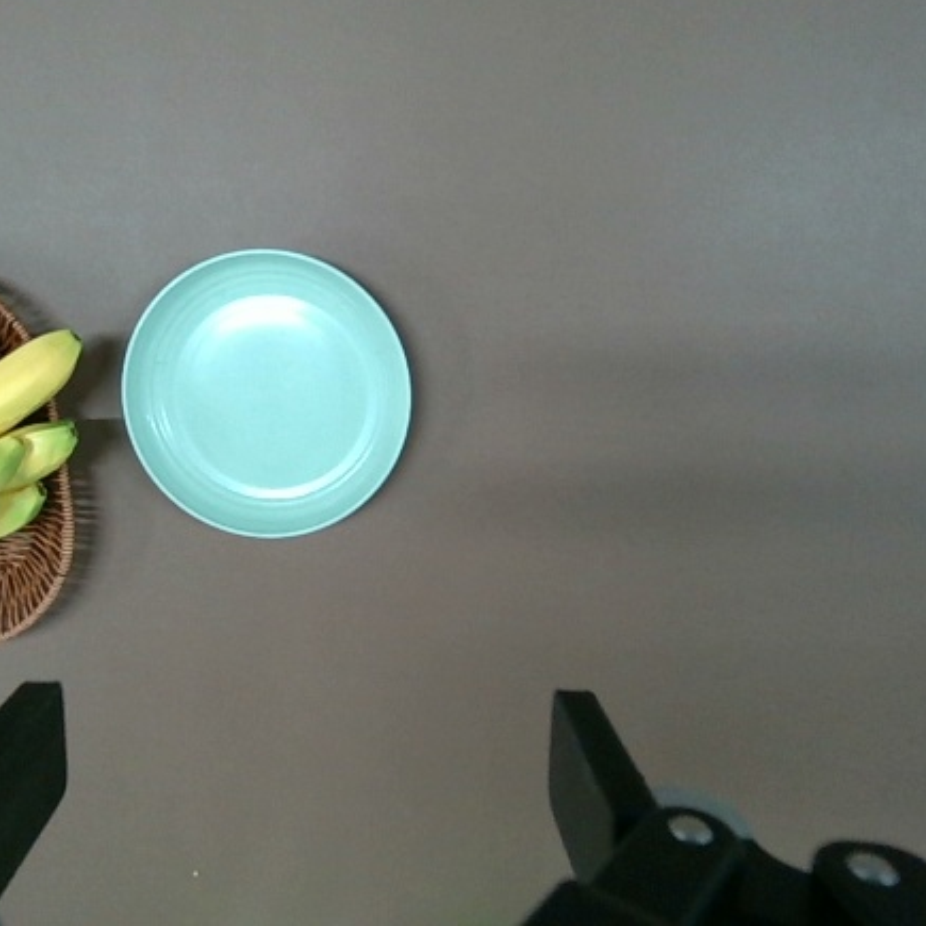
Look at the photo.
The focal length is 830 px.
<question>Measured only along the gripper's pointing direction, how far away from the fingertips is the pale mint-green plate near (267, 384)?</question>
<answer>42.2 centimeters</answer>
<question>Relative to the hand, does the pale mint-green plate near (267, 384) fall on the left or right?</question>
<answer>Left</answer>
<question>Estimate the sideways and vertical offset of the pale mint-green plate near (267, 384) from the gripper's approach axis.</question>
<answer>Left by 5.7 centimeters, then up by 5.4 centimeters</answer>
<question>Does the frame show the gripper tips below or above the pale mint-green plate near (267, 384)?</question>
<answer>Below</answer>
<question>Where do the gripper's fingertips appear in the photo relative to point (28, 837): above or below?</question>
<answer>Above</answer>
